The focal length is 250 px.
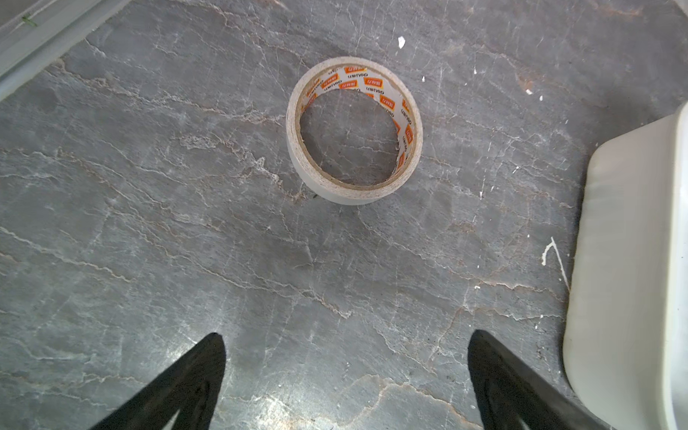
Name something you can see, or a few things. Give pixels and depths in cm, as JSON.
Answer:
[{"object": "dark grey veined stone floor", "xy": [277, 400], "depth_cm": 15.2}]

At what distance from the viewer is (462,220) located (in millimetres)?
196

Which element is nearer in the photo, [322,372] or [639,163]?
[322,372]

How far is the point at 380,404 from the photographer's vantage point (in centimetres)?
16.4

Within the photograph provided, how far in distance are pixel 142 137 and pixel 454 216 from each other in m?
0.218

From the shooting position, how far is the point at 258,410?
0.488ft

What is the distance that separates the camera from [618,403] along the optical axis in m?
0.159

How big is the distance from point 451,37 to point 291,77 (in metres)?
0.148

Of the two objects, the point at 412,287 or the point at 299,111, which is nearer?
the point at 299,111

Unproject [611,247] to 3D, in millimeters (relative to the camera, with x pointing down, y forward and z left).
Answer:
(23, 186, -202)

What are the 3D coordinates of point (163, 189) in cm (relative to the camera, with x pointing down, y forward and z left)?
(-1.5, 15.4, 10.9)

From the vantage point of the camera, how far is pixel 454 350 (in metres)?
0.180

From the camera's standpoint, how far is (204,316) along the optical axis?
0.149 metres

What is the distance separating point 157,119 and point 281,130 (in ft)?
0.248

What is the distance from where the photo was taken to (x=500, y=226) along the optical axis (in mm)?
203

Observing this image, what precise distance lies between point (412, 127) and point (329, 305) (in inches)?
4.96

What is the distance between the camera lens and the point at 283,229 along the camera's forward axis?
0.544 feet

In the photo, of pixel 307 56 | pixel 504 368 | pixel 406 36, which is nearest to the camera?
pixel 504 368
